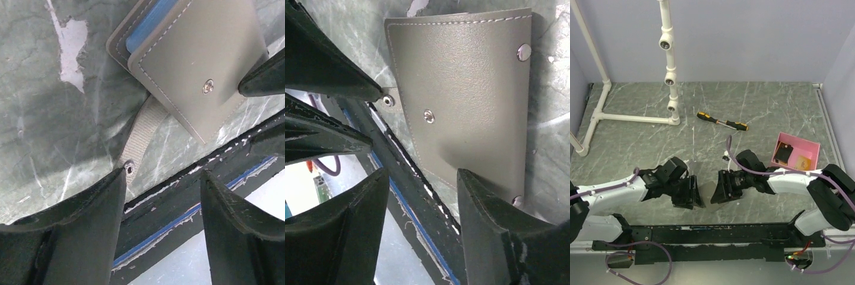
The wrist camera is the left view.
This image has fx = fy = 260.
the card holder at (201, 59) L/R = right
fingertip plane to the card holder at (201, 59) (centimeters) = 3
